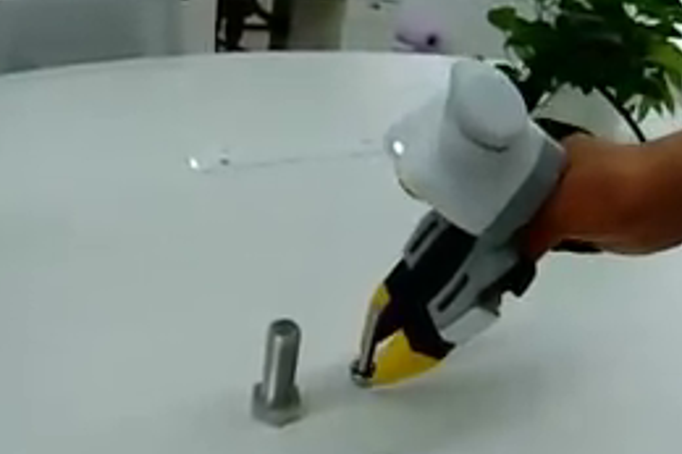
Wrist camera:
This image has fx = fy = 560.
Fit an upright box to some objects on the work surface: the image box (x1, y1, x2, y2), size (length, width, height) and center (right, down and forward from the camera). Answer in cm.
1. silver metal bolt: [252, 318, 304, 425]; [2.8, 1.7, 6.7]; [-3.6, 8.9, 31.8] cm

